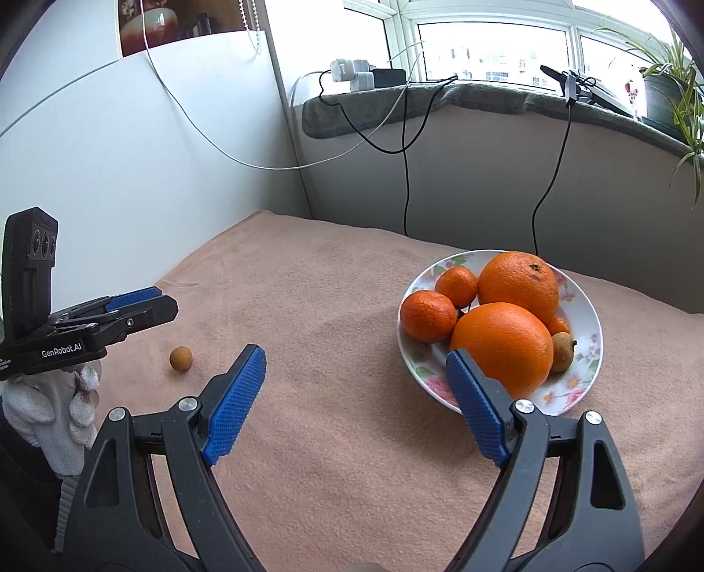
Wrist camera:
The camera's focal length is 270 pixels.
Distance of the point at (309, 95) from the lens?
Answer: roughly 0.508 m
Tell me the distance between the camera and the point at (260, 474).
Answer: roughly 0.151 m
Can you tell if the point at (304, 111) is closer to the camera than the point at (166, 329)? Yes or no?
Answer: no
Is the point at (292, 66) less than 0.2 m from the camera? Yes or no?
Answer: no
